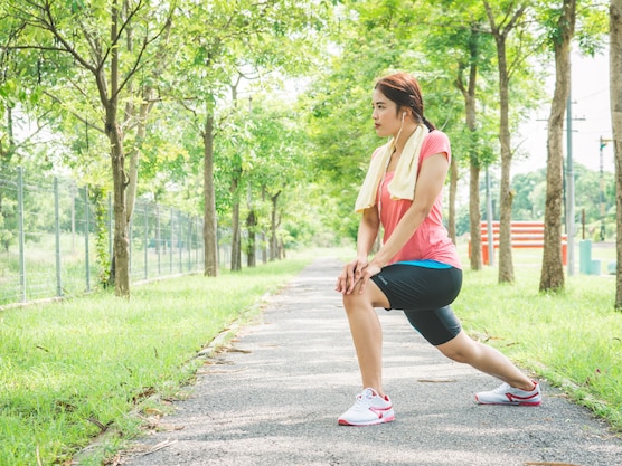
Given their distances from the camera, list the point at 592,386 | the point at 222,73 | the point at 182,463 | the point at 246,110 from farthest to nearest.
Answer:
the point at 246,110 > the point at 222,73 > the point at 592,386 > the point at 182,463

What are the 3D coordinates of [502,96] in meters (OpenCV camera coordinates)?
(4.22, -3.00, 15.61)

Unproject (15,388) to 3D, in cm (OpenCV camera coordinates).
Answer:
(-210, 110, 496)

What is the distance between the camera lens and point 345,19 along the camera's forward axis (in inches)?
725

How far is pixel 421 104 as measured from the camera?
13.2 feet

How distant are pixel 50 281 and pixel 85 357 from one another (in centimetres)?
717

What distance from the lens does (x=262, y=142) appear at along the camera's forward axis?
2707 centimetres

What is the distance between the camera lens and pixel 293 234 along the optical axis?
62.4 meters

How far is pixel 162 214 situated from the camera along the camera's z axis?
22.2 meters

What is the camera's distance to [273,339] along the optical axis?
318 inches

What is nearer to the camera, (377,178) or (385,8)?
(377,178)

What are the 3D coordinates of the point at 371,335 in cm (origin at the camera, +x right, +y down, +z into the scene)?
(33, 56, 383)

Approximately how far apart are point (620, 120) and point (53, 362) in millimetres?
8028

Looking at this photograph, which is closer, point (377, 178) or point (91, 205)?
point (377, 178)

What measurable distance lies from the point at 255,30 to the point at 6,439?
10.7 m

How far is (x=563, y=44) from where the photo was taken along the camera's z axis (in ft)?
39.8

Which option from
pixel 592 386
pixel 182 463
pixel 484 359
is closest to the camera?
pixel 182 463

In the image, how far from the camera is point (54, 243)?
13.0 meters

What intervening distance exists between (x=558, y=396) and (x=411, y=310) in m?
1.66

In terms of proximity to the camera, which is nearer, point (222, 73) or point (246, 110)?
point (222, 73)

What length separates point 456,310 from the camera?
10.5 m

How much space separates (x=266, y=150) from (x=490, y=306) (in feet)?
58.3

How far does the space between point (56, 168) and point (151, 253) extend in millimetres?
7752
